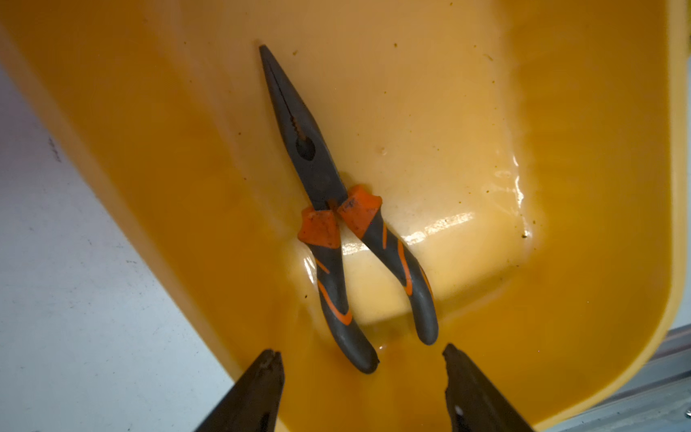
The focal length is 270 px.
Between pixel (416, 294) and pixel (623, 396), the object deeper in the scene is pixel (623, 396).
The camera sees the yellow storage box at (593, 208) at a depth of 11.3 cm.
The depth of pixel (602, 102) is 9.2 cm.
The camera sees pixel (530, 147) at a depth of 12.9 cm.
